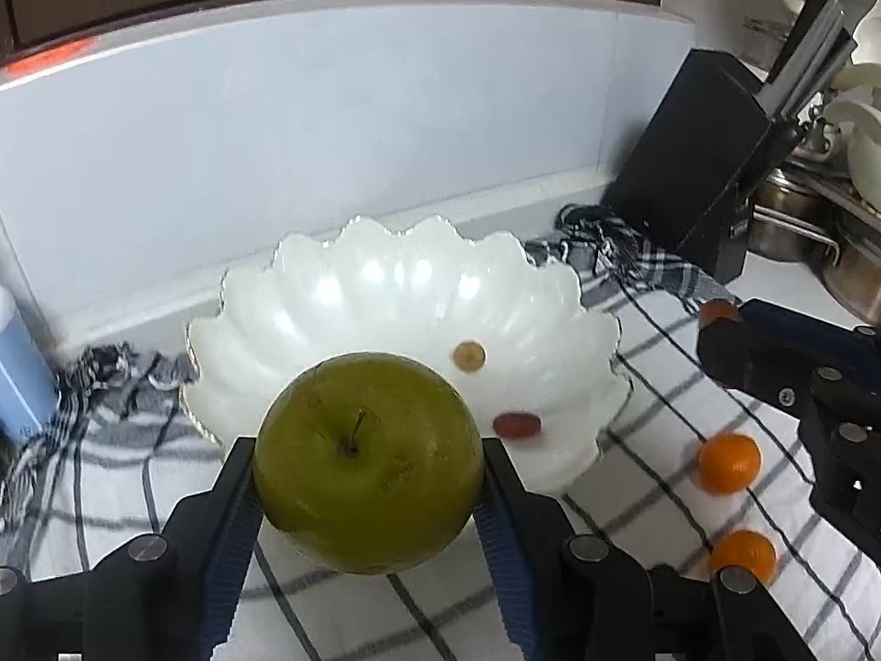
> How wide is the green apple at (365, 450), so I know how far to open the claw?
~44 mm.
> From the white scalloped bowl at (426, 289), how far is the black knife block at (677, 189)?
~281 mm.
> What's the distance to the white scalloped bowl at (426, 289) from the camera position?
~425 mm.
> Could you figure out which of the green apple at (365, 450) and the black knife block at (677, 189) is farther away?
The black knife block.
